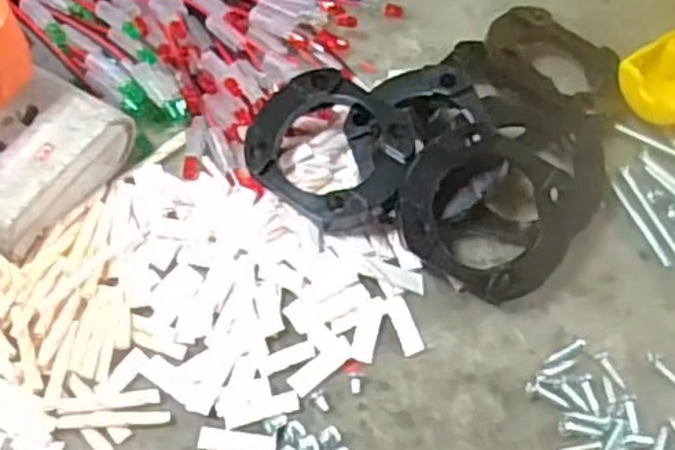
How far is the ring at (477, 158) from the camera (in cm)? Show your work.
Edges: (413, 163), (562, 260)
Actual span: about 6.0 cm
Apparent span = sqrt((562 - 413)^2 + (260 - 163)^2) = 178 px
Focal length: about 820 px
Distance from the camera = focal length * actual span / apparent span = 820 * 6.0 / 178 = 27.6 cm
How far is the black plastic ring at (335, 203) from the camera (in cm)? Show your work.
Edges: (267, 100), (396, 195)
Actual span: about 5.7 cm
Apparent span = sqrt((396 - 267)^2 + (195 - 100)^2) = 160 px
Distance from the camera = focal length * actual span / apparent span = 820 * 5.7 / 160 = 29.2 cm
